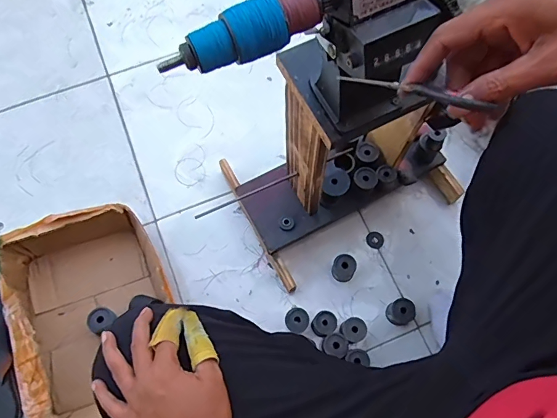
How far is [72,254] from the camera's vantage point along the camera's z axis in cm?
83.2

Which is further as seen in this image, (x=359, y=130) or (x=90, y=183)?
(x=90, y=183)

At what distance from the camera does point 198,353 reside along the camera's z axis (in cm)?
45.4

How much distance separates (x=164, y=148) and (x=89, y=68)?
0.976 ft

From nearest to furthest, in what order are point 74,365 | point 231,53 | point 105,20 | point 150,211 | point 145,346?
point 231,53 < point 145,346 < point 74,365 < point 150,211 < point 105,20

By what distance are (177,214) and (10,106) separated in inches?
19.32

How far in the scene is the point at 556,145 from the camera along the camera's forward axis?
565mm

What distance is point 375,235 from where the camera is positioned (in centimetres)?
85.8

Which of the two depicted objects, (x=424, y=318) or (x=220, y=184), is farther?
(x=220, y=184)

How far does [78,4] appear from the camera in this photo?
1.088 m

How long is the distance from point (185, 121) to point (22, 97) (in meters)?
0.393

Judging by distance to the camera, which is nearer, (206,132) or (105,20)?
(206,132)

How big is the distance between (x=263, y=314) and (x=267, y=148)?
357 millimetres

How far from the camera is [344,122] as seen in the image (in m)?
0.495

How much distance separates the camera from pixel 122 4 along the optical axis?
1091mm

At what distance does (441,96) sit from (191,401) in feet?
1.187

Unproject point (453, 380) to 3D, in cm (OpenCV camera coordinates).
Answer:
(19.7, 19.3, 47.2)

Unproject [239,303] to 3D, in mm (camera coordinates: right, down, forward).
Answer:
(-76, 183, 814)

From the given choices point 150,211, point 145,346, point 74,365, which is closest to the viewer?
point 145,346

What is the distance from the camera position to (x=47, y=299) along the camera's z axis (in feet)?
2.606

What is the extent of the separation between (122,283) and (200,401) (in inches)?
18.29

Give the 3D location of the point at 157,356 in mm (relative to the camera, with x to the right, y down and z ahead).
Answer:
(-128, 156, 443)

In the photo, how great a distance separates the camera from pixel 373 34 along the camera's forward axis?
381 mm
